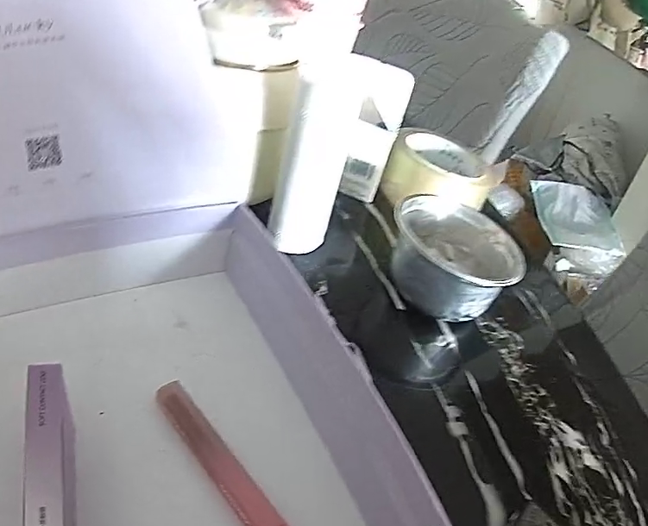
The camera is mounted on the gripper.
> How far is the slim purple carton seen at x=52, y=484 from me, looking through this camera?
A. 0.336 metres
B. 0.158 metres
B.
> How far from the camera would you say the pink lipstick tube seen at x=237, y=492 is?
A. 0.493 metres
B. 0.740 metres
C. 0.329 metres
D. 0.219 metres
D.
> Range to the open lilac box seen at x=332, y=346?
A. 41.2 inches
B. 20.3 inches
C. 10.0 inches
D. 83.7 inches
C.
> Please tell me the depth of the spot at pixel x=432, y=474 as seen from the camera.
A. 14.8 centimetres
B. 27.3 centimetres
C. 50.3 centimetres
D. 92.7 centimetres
B.
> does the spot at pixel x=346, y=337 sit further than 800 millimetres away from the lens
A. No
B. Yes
A.
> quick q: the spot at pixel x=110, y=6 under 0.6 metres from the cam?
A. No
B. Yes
B.
